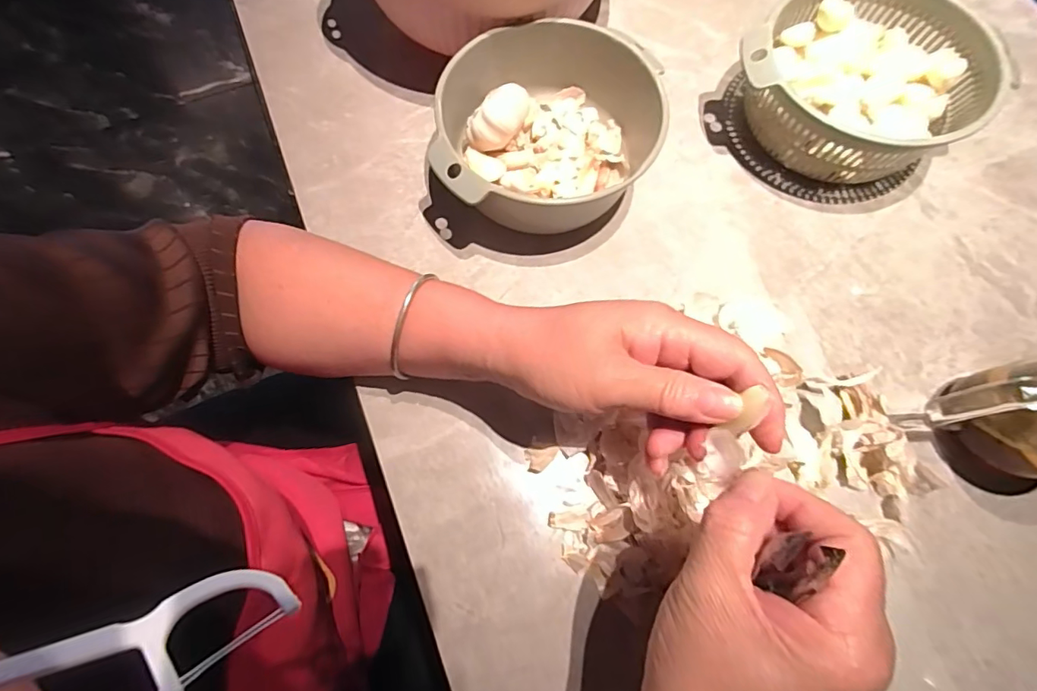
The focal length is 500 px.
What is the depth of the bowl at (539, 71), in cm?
38.9
